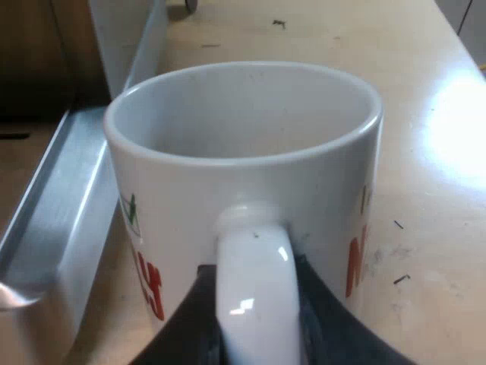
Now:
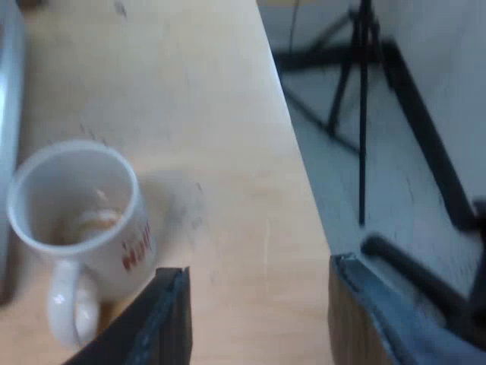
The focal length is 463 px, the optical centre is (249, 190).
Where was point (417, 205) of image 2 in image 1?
out of view
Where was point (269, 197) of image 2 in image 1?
out of view
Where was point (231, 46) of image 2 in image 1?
[423, 62]
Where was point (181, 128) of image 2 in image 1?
hidden
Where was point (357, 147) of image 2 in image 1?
out of view
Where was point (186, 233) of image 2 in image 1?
[384, 297]
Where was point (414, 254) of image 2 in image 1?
out of view
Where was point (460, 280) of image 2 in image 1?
out of view
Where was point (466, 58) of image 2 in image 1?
out of view
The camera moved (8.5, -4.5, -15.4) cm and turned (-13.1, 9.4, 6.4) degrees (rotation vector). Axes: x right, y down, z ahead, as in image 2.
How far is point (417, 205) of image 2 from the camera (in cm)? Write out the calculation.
In image 1: out of view, so can't triangulate
Depth ~ 129.8 cm
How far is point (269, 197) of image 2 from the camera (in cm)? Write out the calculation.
In image 1: out of view, so can't triangulate
Depth ~ 42.6 cm
